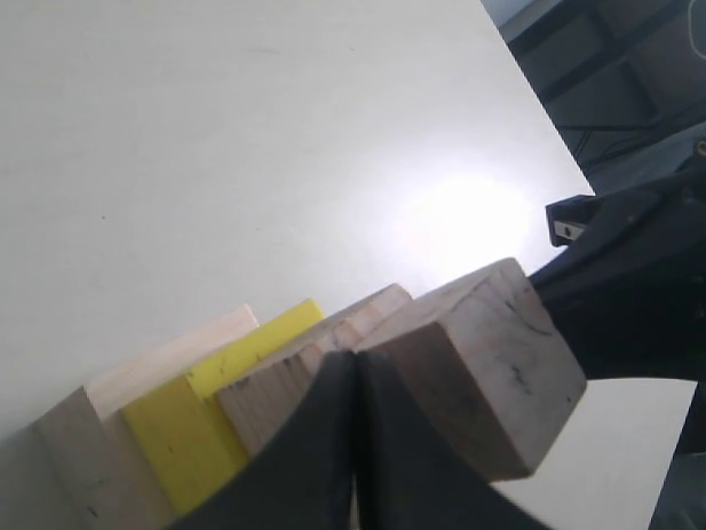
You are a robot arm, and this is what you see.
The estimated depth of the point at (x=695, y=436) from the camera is 197.1 centimeters.
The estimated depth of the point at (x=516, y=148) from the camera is 70.0 centimeters.
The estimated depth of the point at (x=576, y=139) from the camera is 258.7 centimeters.
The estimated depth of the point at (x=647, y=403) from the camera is 66.3 centimeters.
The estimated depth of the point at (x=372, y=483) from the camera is 8.1 centimeters.
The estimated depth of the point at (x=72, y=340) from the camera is 28.9 centimeters.
